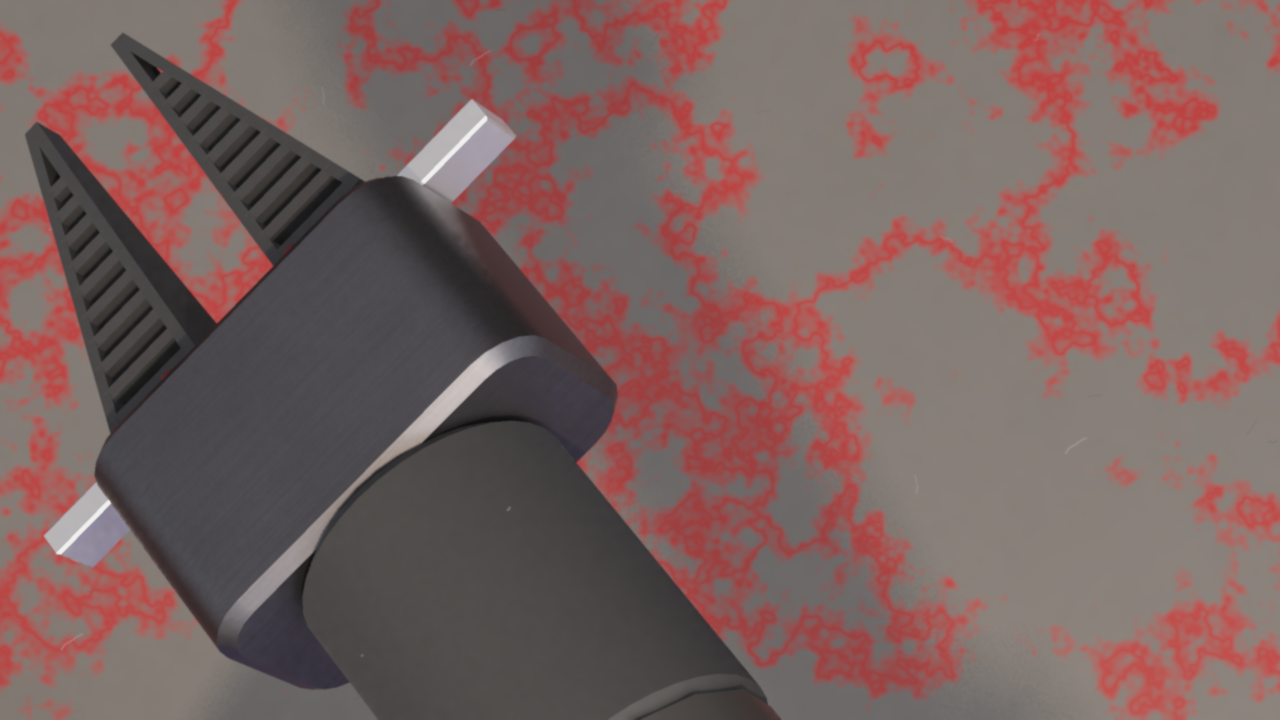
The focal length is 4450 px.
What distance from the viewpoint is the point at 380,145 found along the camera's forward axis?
207.5 centimetres

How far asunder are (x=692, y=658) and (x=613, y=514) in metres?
0.041

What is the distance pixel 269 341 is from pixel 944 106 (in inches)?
49.81

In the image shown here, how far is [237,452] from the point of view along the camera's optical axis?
832 millimetres

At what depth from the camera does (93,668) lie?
202.8cm

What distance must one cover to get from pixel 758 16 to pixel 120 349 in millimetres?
1239

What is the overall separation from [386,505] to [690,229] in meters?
1.263

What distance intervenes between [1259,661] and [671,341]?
30.6 cm

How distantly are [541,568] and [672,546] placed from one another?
4.075 ft

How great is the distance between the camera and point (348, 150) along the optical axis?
2.075 meters

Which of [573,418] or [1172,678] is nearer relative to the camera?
[573,418]

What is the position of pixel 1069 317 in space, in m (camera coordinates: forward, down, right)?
(2.058, -0.020, 0.199)

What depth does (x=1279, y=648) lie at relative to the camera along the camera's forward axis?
202.7 centimetres

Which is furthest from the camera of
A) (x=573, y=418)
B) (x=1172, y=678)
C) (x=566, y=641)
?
(x=1172, y=678)

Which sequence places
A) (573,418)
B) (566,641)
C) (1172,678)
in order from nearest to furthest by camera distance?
(566,641)
(573,418)
(1172,678)

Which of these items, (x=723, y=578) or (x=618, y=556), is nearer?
(x=618, y=556)

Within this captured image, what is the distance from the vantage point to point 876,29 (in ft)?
6.840

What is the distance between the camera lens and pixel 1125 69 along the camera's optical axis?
6.826ft

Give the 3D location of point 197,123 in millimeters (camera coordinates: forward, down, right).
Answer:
(882, -47, -88)

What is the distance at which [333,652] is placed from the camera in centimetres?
82.2

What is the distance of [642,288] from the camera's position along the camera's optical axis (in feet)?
6.762

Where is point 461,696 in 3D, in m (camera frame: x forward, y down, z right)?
(0.791, 0.060, -0.032)
